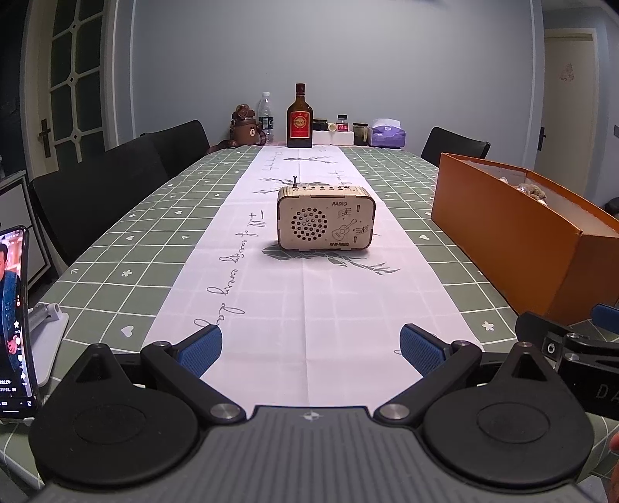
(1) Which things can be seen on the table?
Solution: A radio, an orange box, bottles, jars, a tissue pack, a brown figurine and a phone.
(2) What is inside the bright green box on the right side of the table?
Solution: The box on the right is orange, not green, and only a bit of something pale shows inside it.
(3) Is pixel (204, 399) or is pixel (469, 94) the farther one from the camera?
Solution: pixel (469, 94)
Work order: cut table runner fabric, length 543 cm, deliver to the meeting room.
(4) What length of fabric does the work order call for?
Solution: 543 cm
(5) Need to know the nearer one: the orange box at (515, 236) or pixel (488, 221).
Solution: the orange box at (515, 236)
(6) Where along the depth axis is the small wooden radio at (325, 219), counting from the camera? [millimetres]
Solution: approximately 333 mm
(7) checking depth order, the tissue pack at (387, 134) or pixel (98, 273) nearer the camera?
Solution: pixel (98, 273)
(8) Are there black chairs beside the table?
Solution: Yes, there are.
